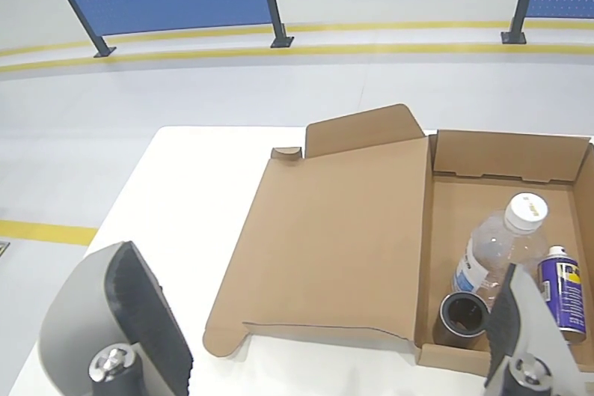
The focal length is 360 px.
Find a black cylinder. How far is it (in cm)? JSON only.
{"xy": [462, 320], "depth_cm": 37.6}
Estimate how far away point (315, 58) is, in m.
2.249
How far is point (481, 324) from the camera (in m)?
0.365
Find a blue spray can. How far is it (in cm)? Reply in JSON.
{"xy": [565, 294], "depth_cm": 38.9}
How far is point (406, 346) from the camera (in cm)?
40.4
